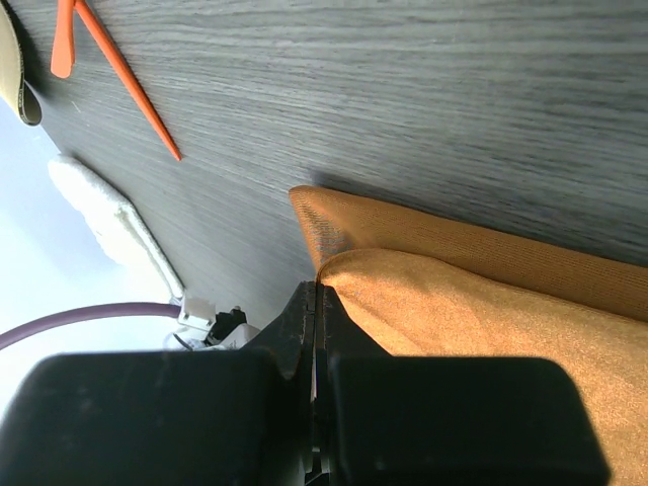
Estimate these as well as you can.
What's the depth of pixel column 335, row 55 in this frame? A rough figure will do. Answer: About 5 in
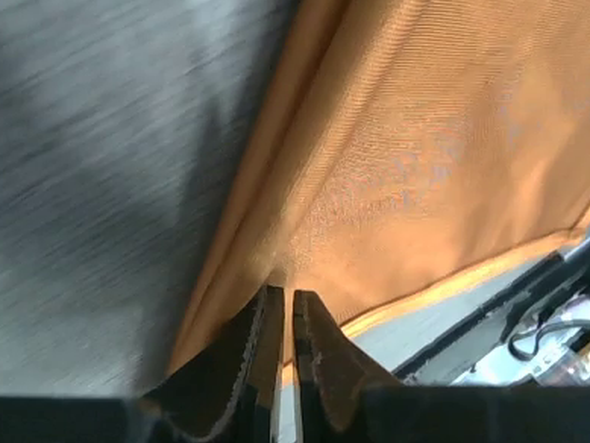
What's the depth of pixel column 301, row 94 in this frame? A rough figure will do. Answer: About 4 in
